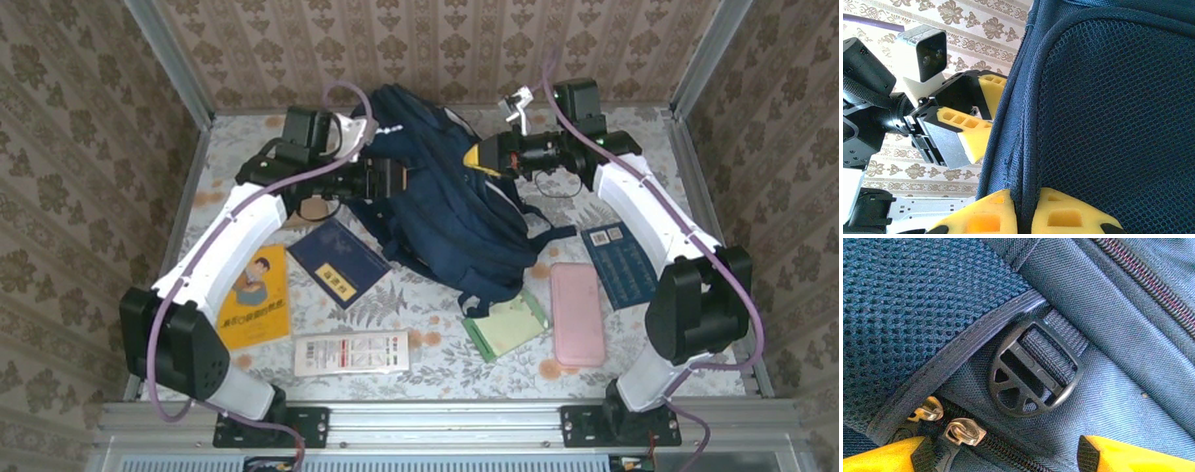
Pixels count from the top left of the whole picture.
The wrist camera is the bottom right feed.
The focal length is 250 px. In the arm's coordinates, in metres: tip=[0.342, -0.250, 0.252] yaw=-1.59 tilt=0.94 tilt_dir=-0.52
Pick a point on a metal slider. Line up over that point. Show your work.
Metal slider: at (962, 432)
Going straight down, the gripper lands at: (1003, 447)
Error right in the picture ~ -0.016 m
Error up in the picture ~ 0.006 m
Picture right, in the arm's axes = (cos(yaw), sin(yaw)) = (cos(-1.59), sin(-1.59)) = (-0.019, -1.000)
Picture up, in the arm's axes = (-sin(yaw), cos(yaw)) = (1.000, -0.019)
Move = error right * picture right + error up * picture up = -0.016 * (-0.019, -1.000) + 0.006 * (1.000, -0.019) = (0.006, 0.016) m
Goal = tip + move = (0.342, -0.250) + (0.006, 0.016) = (0.348, -0.234) m
Length of the move = sqrt(0.006**2 + 0.016**2) = 0.017 m
Lined up before moving (within 0.02 m)? 0.017 < 0.02, so yes
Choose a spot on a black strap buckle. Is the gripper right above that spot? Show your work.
Black strap buckle: at (1033, 373)
Going straight down, the gripper lands at: (1003, 447)
Error right in the picture ~ 0.003 m
Error up in the picture ~ 0.026 m
Picture right, in the arm's axes = (cos(yaw), sin(yaw)) = (cos(-1.59), sin(-1.59)) = (-0.019, -1.000)
Picture up, in the arm's axes = (-sin(yaw), cos(yaw)) = (1.000, -0.019)
Move = error right * picture right + error up * picture up = 0.003 * (-0.019, -1.000) + 0.026 * (1.000, -0.019) = (0.026, -0.003) m
Goal = tip + move = (0.342, -0.250) + (0.026, -0.003) = (0.368, -0.253) m
Length of the move = sqrt(0.026**2 + (-0.003)**2) = 0.026 m
Lined up (within 0.02 m)? 0.026 >= 0.02, so no
